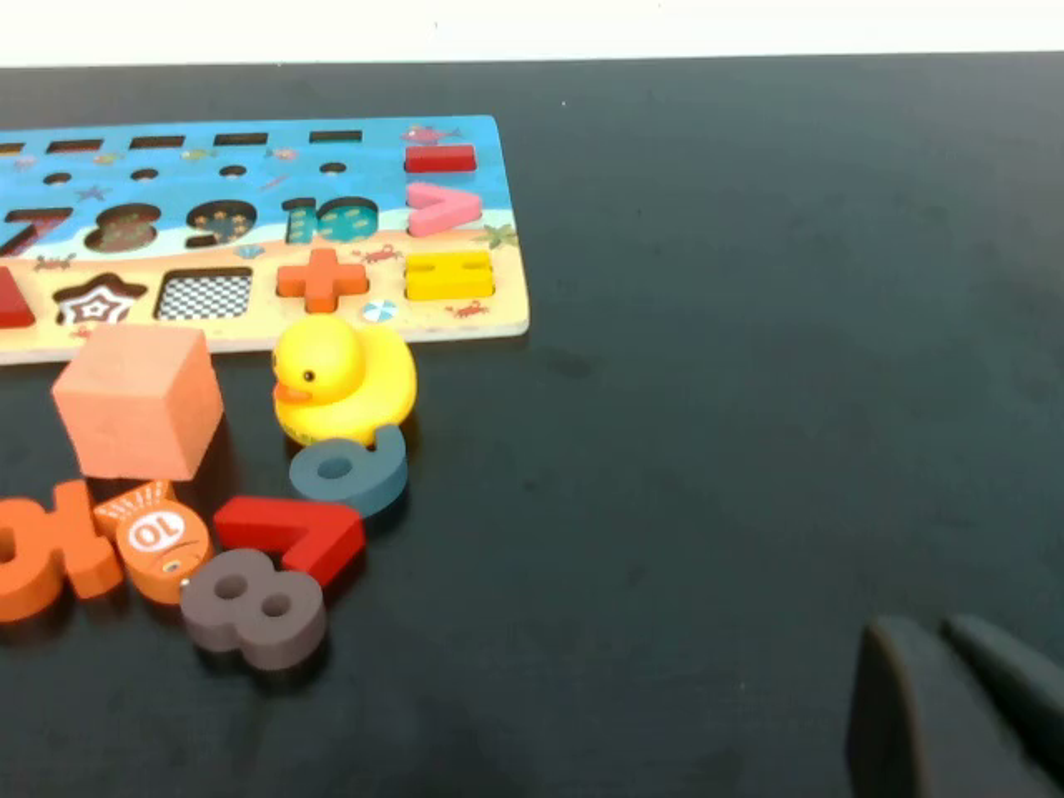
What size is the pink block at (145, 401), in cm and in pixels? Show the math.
Actual size ≈ 4.6 cm
Edges: (55, 399), (221, 403)
Size in the image = √((221 − 55)² + (403 − 399)²) = 166 px
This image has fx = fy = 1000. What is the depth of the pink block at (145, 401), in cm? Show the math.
Distance from the camera = focal length × actual size ÷ size in the image = 1000 × 4.6 ÷ 166 = 27.7 cm
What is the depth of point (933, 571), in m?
0.270
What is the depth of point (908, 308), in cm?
36.3
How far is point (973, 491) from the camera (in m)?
0.293
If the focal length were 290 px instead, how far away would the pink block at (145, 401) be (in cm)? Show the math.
Distance from the camera = focal length × actual size ÷ size in the image = 290 × 4.6 ÷ 166 = 8.0 cm
